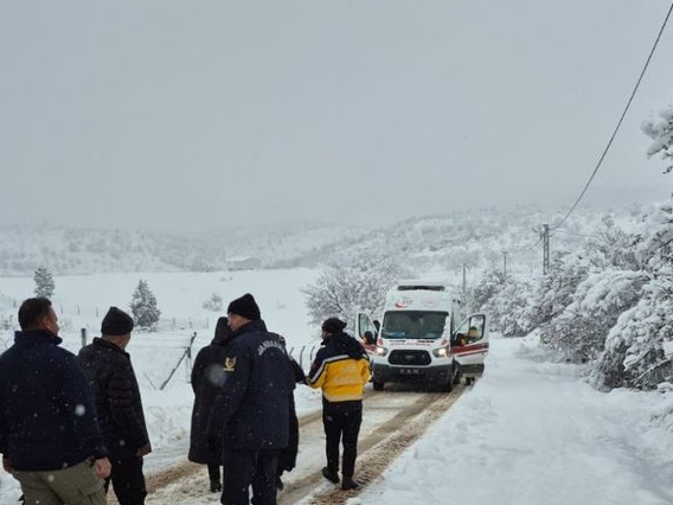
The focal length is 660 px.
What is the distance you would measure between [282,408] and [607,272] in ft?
49.6

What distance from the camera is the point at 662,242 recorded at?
7356mm

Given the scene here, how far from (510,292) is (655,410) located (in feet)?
185

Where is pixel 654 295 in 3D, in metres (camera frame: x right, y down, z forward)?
(5.48, 0.75, 11.50)

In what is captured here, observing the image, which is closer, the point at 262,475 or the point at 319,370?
the point at 262,475

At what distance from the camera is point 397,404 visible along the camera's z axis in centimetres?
1539

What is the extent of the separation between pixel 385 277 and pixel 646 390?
28.7 meters

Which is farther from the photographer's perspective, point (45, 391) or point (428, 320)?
point (428, 320)

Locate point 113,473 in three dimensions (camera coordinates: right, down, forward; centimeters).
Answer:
(-171, 170, 505)

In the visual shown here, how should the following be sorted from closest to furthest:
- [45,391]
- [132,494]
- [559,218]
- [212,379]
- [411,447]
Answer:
[45,391] < [132,494] < [212,379] < [411,447] < [559,218]

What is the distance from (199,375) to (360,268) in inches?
1526

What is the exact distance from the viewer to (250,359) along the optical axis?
5.11 metres

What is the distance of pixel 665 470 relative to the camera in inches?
336

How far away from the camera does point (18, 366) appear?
3.97 metres

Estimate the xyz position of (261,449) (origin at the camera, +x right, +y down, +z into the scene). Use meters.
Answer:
(-0.59, 1.54, 5.15)

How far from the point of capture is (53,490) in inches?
158

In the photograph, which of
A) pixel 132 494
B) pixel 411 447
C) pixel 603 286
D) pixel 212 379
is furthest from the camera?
pixel 603 286

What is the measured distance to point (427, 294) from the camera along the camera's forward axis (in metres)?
20.0

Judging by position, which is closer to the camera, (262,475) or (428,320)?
(262,475)

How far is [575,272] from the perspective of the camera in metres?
26.1

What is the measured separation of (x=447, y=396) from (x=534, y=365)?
11347 mm

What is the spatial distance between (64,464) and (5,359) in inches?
28.7

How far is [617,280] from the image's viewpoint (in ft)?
55.7
